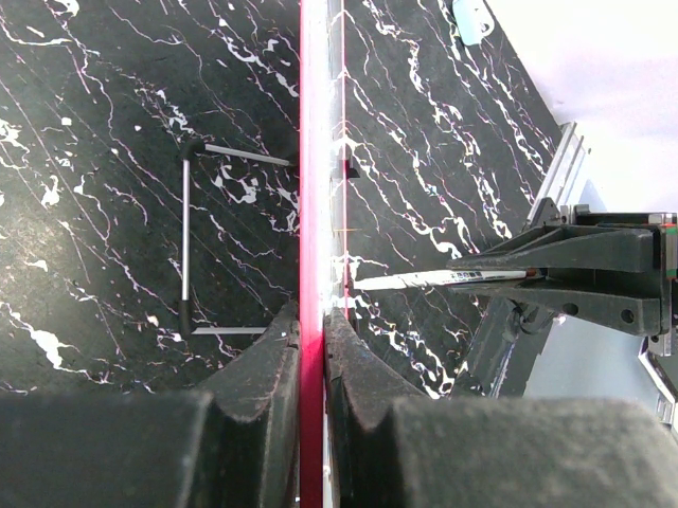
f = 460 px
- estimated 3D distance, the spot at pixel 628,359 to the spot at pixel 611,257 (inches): 27
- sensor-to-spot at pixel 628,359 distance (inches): 32
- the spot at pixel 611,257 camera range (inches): 10
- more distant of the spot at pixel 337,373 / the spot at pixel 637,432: spot at pixel 337,373
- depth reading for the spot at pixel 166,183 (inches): 14
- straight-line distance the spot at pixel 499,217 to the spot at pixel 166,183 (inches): 18
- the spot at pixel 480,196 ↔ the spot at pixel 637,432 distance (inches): 24
